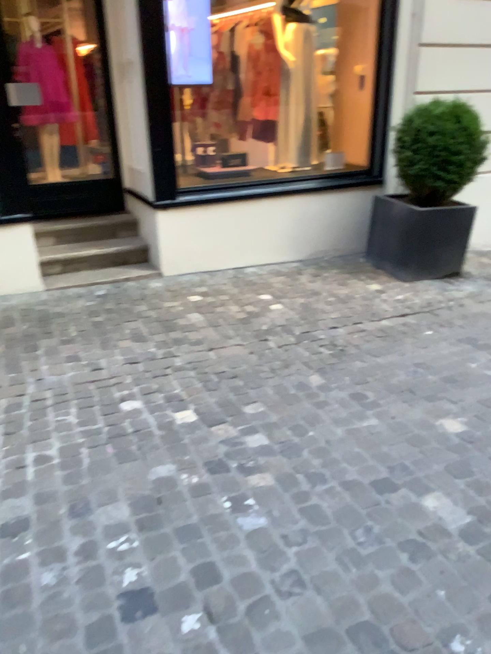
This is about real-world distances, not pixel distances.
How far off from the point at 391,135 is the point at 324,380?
8.41 ft

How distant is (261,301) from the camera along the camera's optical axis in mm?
4004

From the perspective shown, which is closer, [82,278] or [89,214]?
[82,278]

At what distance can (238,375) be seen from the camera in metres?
2.89

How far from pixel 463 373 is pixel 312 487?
1.32 meters

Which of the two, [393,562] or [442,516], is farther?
[442,516]

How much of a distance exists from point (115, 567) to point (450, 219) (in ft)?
12.4

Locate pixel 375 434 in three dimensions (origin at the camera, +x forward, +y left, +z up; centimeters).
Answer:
(229, -56, -49)

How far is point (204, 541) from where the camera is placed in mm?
1683

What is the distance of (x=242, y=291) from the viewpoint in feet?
13.7

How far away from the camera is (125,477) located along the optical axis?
6.62ft

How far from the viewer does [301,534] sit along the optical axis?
1.72 m

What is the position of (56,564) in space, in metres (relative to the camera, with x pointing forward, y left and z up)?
(1.61, 0.56, -0.73)

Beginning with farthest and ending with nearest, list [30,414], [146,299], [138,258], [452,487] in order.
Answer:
[138,258] → [146,299] → [30,414] → [452,487]

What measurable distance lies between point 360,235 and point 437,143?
108cm

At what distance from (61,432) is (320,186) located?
320cm

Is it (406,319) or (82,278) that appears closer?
(406,319)

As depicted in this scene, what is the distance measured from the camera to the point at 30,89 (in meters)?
3.79

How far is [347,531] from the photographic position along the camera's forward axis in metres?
1.74

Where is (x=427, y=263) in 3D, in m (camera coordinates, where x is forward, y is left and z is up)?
(4.52, -1.53, 0.48)

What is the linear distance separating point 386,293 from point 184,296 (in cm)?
157

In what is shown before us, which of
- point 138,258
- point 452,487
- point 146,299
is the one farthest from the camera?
point 138,258

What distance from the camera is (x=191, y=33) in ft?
12.4
